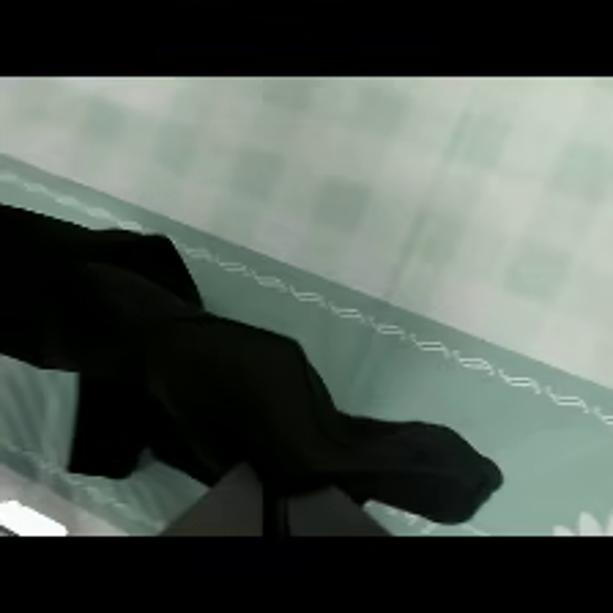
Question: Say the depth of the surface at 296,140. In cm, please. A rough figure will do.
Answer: 50 centimeters

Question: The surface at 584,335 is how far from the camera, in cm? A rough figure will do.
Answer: 45 centimeters

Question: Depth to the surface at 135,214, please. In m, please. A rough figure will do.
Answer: 0.54 meters

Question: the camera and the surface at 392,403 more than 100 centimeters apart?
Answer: no

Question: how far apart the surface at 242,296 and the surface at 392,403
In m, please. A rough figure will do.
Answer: 0.15 meters

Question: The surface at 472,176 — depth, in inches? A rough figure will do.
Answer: 18 inches

